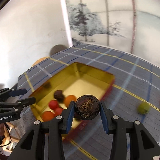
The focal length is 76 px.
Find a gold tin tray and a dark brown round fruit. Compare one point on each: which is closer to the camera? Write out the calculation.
Gold tin tray: at (87, 76), depth: about 29.8 cm
Dark brown round fruit: at (87, 107), depth: about 10.2 cm
Compare the depths: 10.2 < 29.8
Closer to the camera: dark brown round fruit
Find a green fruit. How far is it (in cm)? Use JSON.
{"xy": [143, 108], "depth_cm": 15.1}
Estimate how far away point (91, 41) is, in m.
1.247
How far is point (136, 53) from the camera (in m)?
0.659
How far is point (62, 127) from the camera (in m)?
0.064
